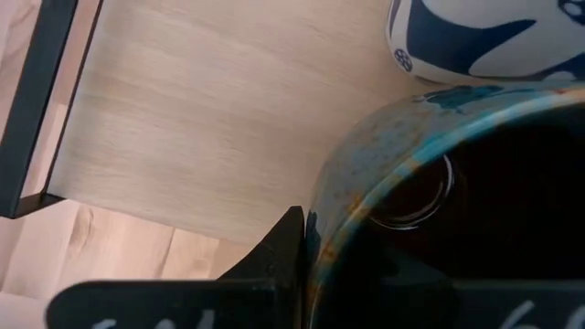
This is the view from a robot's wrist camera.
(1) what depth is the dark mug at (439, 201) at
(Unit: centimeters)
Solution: Around 15.0 centimeters.
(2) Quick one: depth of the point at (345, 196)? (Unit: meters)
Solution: It's 0.073 meters away.
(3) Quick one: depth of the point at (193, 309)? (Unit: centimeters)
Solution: Depth: 3.5 centimeters.
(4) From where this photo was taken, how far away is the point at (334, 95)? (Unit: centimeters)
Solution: It's roughly 16.9 centimeters from the lens.
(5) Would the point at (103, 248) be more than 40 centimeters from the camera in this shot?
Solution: No.
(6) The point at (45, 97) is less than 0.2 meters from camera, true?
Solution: Yes.
